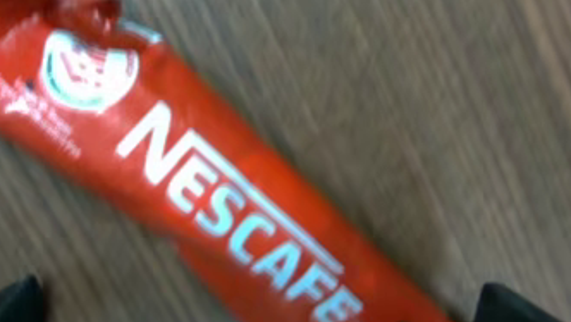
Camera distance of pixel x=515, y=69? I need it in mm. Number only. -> 110
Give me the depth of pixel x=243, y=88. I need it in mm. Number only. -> 101
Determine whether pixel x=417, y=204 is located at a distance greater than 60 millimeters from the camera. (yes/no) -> yes
